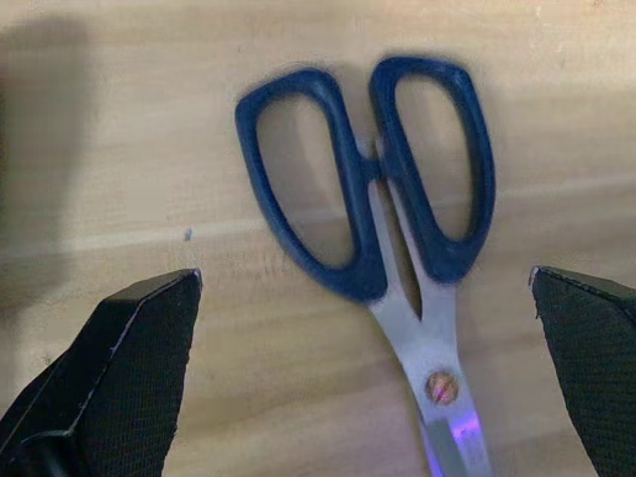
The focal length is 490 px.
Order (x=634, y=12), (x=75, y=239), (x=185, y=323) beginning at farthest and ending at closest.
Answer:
(x=634, y=12) → (x=75, y=239) → (x=185, y=323)

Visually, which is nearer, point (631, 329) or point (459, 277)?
point (631, 329)

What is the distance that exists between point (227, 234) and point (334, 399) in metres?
0.06

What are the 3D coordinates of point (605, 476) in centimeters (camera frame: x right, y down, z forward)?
(4.7, 3.9, 7.8)

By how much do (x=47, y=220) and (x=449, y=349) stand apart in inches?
5.18

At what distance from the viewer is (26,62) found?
15.6 cm

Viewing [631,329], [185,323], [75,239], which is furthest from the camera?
[75,239]

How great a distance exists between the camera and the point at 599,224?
17.6 centimetres

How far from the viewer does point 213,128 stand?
16.2cm

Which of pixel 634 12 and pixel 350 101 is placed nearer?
pixel 350 101

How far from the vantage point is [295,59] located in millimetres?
172

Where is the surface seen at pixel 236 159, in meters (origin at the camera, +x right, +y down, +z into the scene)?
(-0.027, -0.026, 0.161)

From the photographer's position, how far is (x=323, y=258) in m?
0.16

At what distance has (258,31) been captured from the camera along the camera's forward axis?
0.17 meters

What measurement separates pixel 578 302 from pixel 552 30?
15.3 cm

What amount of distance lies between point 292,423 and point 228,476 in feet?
0.08

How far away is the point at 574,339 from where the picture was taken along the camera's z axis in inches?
3.44

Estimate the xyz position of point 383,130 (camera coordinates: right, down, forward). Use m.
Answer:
(0.023, -0.037, 0.167)

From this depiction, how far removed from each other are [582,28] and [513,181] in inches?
3.12

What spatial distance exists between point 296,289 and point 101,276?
0.06m

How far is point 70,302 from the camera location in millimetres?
144

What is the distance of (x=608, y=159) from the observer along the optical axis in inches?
7.22

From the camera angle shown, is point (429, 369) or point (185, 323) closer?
point (185, 323)
